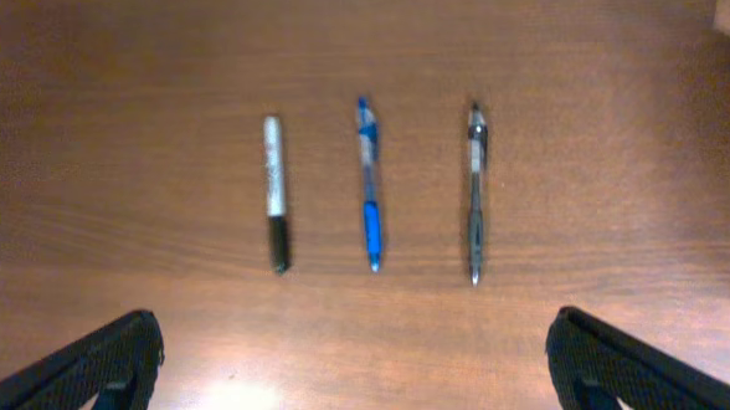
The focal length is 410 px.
Prompt: What is the projected distance from the fingertips to the blue pen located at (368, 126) along the approach direction in cm? Digits only.
Response: 25.4

Prompt: Need the left-right offset of the blue pen wrt the fingertips. Report lengths in cm.
Response: right 0.6

